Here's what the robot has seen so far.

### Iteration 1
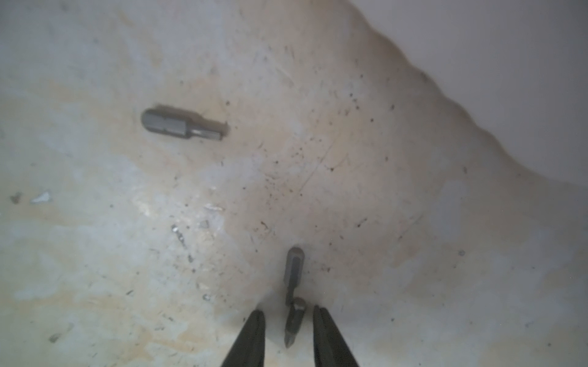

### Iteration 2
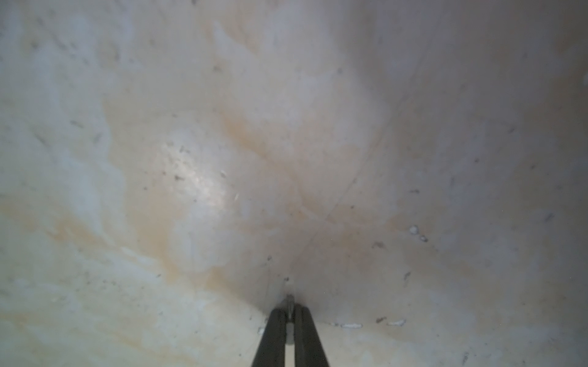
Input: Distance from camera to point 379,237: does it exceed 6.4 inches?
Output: no
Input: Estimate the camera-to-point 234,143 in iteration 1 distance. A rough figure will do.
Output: Depth: 3 inches.
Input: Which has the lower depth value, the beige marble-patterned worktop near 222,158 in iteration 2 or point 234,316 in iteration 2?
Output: The beige marble-patterned worktop near 222,158 in iteration 2 is in front.
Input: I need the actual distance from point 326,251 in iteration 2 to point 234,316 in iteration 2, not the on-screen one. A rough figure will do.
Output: Estimated: 2 inches.
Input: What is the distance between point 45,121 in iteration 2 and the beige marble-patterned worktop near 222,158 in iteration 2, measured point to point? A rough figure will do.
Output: 2 inches or so.
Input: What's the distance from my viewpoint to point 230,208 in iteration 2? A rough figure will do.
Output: Approximately 3 inches.
